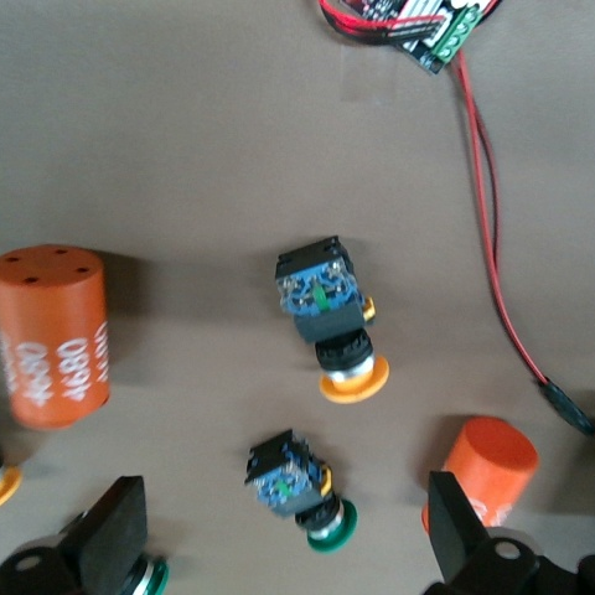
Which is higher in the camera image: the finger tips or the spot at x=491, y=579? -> The finger tips
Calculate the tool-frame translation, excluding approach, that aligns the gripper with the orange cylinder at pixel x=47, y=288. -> 10.7 cm to the left and 6.5 cm up
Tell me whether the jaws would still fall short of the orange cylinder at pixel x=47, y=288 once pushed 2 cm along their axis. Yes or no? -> Yes
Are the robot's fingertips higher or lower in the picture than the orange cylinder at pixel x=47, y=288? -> Lower
